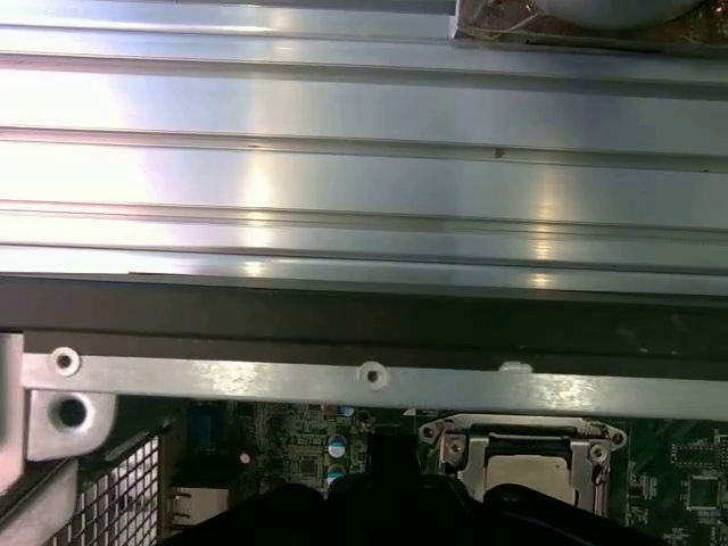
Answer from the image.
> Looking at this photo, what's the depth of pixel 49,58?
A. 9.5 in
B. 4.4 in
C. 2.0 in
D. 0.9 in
A
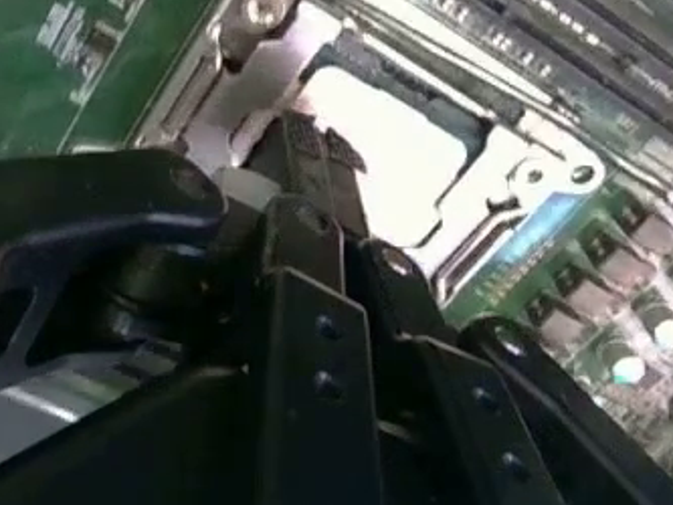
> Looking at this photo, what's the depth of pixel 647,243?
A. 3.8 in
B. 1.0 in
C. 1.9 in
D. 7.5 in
D
